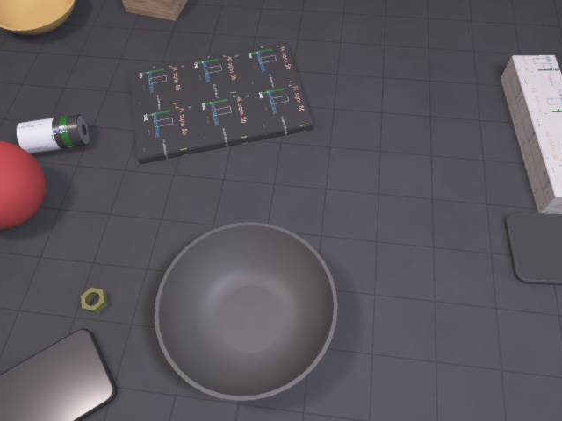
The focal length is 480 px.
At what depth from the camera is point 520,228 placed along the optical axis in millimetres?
440

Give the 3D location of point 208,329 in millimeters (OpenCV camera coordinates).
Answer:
(-62, 102, 408)

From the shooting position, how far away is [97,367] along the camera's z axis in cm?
39.3

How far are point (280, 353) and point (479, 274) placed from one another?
19.2cm

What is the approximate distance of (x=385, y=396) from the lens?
0.382 m

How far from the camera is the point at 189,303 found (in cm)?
40.7

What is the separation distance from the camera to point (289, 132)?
0.508 m

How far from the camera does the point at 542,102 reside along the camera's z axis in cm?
47.7

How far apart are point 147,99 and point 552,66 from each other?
43.5 centimetres

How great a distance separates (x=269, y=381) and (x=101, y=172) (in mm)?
279

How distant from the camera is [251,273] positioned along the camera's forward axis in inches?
16.93

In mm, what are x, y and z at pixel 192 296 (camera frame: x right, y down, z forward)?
(-76, 75, 411)

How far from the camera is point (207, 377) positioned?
368 mm

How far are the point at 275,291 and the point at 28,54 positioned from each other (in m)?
0.433

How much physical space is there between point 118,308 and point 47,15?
0.415 meters

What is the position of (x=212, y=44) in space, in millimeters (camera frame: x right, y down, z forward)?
(-83, -203, 582)

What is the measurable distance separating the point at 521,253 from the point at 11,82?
0.582 meters

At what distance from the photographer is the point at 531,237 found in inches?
17.14
